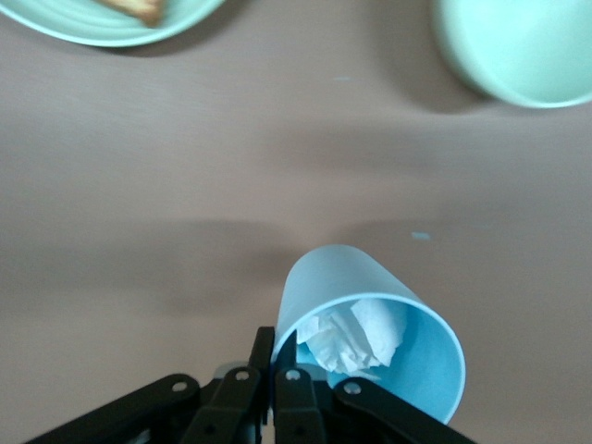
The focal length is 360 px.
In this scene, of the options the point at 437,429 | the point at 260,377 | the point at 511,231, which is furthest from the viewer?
the point at 511,231

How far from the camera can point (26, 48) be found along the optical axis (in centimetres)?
22.2

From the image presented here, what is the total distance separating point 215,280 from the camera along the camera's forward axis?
27.0 centimetres

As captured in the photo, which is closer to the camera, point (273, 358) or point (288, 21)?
point (273, 358)

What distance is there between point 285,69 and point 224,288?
0.530 ft

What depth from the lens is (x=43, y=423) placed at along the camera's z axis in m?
0.292

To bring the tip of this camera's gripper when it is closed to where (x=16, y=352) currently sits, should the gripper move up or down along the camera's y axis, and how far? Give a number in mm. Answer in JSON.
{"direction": "down", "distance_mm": 36}

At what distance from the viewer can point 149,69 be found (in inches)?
9.05

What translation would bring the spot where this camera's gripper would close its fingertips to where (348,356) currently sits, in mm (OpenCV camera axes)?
(35, 3, 16)

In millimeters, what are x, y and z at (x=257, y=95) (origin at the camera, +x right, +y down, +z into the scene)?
(-28, -87, 238)

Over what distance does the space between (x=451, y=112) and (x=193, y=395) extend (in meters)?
0.237

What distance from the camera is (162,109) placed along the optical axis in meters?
0.237

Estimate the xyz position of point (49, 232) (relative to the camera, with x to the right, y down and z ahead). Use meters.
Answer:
(-0.177, 0.005, 0.252)

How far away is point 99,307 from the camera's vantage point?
0.269 metres

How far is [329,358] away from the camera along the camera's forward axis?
7.15 inches

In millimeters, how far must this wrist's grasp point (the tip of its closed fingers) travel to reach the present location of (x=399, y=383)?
61

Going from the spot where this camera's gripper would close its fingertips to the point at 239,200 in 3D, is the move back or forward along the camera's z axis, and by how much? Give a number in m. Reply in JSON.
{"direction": "forward", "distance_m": 0.092}

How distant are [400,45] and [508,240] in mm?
168

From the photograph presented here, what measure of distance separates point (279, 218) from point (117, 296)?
13.5 centimetres

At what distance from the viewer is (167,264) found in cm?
26.4

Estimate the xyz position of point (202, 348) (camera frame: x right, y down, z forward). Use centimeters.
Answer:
(-7.7, 9.7, 28.4)

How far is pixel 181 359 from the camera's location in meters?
0.285

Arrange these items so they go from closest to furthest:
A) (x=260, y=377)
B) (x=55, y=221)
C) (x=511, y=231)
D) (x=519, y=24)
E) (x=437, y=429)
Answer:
(x=437, y=429)
(x=260, y=377)
(x=519, y=24)
(x=55, y=221)
(x=511, y=231)

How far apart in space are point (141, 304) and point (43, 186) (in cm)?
10.7

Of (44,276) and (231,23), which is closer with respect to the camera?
(231,23)

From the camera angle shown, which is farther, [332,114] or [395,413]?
[332,114]

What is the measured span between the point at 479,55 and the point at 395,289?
0.167m
